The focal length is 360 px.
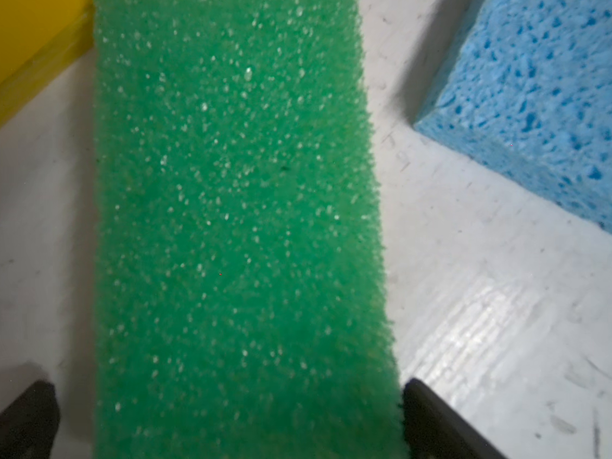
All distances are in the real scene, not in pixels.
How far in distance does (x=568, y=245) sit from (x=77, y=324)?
139 mm

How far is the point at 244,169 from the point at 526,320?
8.8 centimetres

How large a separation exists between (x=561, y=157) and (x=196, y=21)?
99mm

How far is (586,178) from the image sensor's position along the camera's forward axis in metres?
0.109

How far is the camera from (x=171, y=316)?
8.2cm

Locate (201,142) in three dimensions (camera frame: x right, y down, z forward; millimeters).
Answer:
(-26, -20, 85)

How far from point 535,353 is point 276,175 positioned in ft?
0.280

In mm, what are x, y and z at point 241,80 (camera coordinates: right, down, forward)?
(-16, -35, 88)

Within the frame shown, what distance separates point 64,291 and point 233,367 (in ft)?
0.170

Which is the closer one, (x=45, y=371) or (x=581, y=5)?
(x=45, y=371)

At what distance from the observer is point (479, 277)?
117mm

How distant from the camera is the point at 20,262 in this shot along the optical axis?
0.089 meters

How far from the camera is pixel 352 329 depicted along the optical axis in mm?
92

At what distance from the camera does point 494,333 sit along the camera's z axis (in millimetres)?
117

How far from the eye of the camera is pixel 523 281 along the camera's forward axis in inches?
4.72

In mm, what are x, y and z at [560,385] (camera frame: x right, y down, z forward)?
(65, 38, 121)

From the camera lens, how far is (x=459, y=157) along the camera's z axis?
0.118m

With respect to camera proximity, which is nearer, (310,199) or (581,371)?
(310,199)

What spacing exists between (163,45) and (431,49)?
8.1cm

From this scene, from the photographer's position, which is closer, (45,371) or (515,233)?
(45,371)

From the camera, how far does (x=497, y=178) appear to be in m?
0.120
